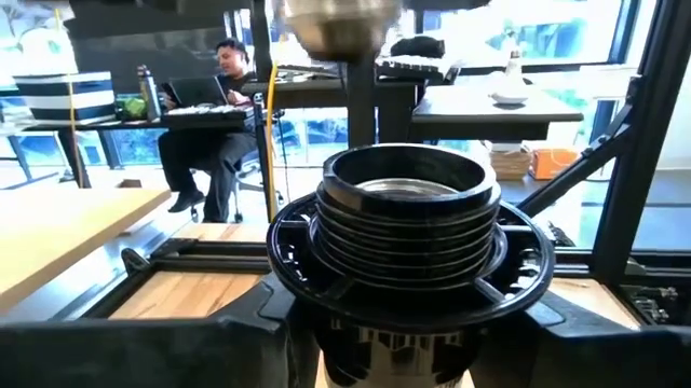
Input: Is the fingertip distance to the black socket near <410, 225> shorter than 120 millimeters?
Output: yes
